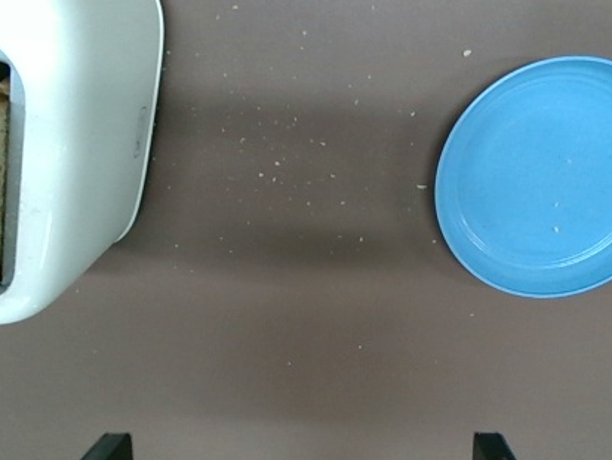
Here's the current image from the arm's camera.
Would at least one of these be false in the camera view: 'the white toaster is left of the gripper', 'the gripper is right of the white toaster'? no
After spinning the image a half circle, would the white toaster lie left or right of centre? right
